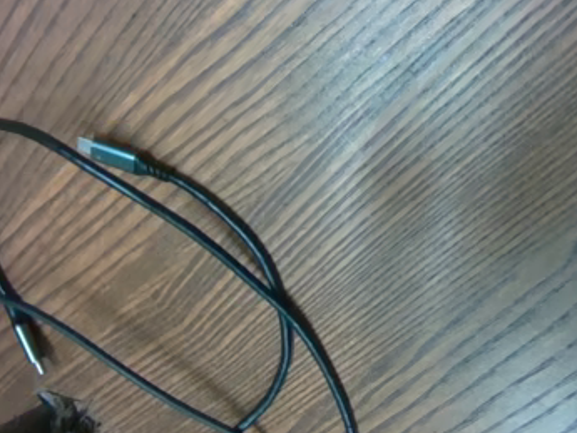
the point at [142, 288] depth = 275 mm
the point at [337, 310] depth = 241 mm
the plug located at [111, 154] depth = 255 mm
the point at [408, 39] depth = 202 mm
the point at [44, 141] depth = 266 mm
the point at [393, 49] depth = 204 mm
